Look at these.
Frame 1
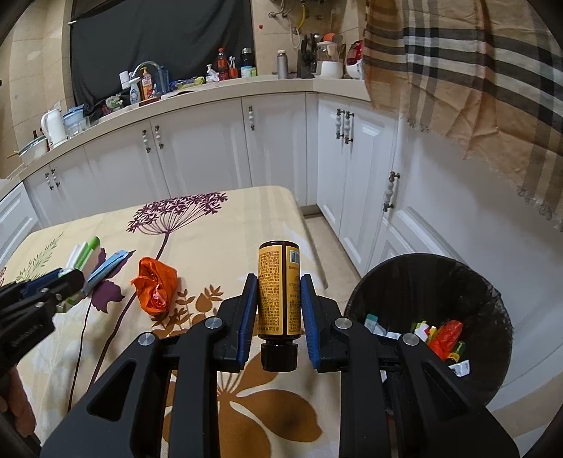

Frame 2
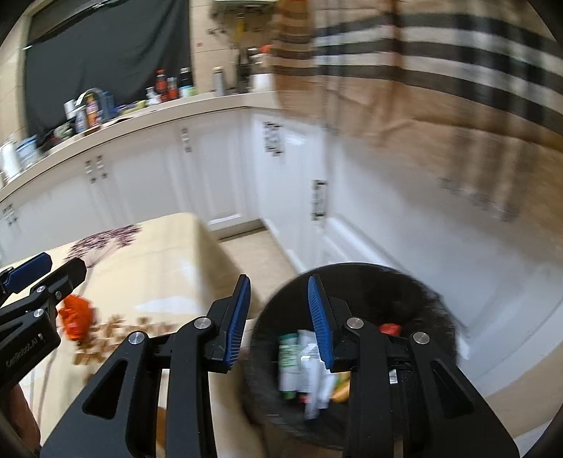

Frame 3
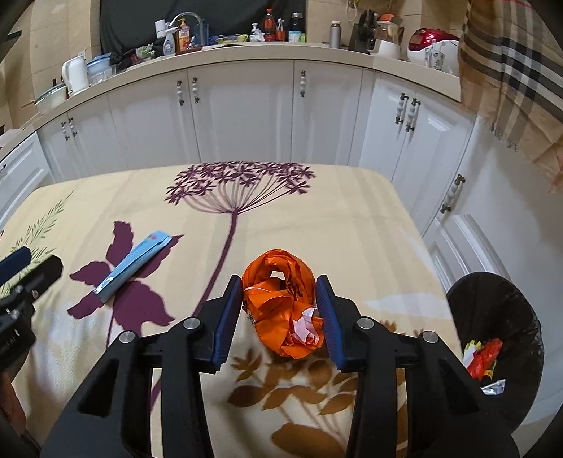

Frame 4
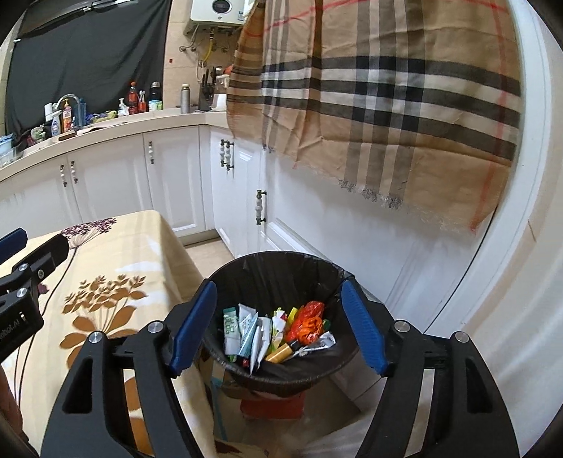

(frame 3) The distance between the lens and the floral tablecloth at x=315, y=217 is 20.4 cm.
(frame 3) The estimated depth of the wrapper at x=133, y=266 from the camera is 15.2 cm.
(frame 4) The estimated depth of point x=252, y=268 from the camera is 43.2 cm.
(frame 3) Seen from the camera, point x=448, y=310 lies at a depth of 13.1 cm.
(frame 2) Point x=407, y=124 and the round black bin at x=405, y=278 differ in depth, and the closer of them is point x=407, y=124.
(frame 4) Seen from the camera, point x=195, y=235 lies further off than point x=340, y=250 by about 86.6 cm.
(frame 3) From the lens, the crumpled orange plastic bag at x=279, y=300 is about 10.0 cm away.
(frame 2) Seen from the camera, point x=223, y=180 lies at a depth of 109.4 cm.
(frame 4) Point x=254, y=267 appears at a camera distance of 43.3 cm.
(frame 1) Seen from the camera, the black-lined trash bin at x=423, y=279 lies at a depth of 31.4 cm.
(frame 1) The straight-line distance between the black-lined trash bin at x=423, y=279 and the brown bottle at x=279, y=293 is 32.0 cm.
